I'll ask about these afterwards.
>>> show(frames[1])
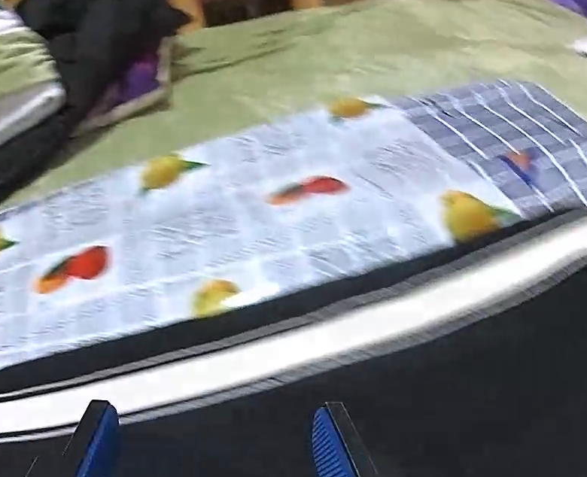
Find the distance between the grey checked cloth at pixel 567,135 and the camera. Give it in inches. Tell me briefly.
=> 19.6 in from the camera.
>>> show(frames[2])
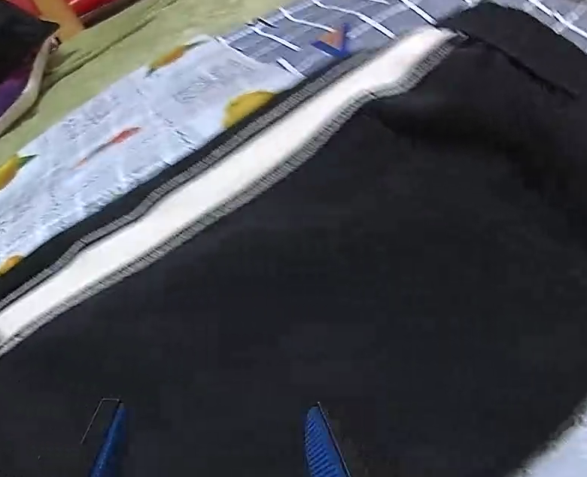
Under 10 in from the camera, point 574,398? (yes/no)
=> Yes
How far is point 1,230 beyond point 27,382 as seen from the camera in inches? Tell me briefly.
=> Something like 6.6 in.
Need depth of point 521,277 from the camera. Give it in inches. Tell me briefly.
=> Maybe 6.7 in.
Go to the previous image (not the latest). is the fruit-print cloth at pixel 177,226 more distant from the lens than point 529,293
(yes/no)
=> Yes
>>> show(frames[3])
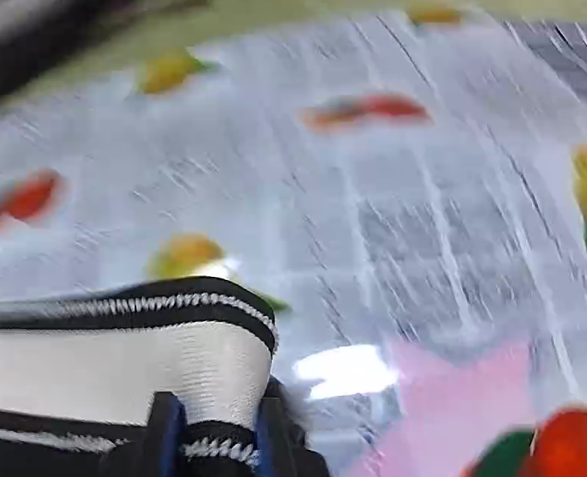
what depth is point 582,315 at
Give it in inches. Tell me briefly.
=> Somewhere near 7.2 in.
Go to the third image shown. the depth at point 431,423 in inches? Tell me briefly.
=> Its depth is about 6.5 in.
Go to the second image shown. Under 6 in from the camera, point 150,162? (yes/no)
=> No
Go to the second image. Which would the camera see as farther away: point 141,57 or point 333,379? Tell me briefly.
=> Point 141,57 sits farther back.
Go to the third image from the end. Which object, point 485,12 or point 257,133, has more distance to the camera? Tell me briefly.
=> It's point 485,12.
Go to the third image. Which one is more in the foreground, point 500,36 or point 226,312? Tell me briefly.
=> Point 226,312 is closer to the camera.
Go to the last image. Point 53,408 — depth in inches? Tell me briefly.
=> Roughly 4.8 in from the viewpoint.
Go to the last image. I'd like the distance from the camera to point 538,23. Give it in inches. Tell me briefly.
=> Approximately 15.4 in.
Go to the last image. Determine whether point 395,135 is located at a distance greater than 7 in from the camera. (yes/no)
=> Yes
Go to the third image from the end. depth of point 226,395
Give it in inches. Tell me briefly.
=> Around 11.4 in.
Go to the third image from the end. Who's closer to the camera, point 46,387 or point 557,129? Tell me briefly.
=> Point 46,387, by the look of it.
